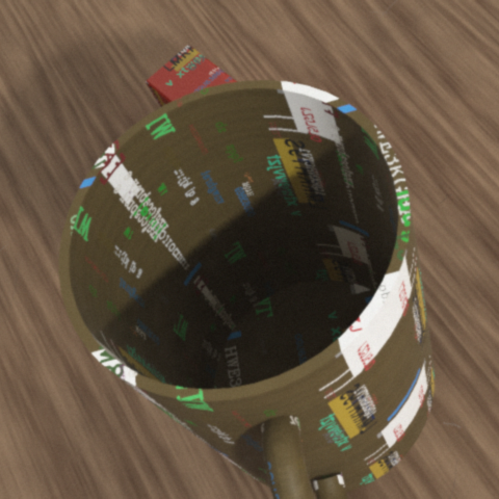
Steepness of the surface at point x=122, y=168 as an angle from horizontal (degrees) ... 89
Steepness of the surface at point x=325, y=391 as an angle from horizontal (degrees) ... 89
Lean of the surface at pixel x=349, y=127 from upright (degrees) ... 1
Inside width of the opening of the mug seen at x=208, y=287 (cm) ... 9.0
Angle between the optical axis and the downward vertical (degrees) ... 32
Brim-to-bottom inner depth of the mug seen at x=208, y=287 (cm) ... 12.1
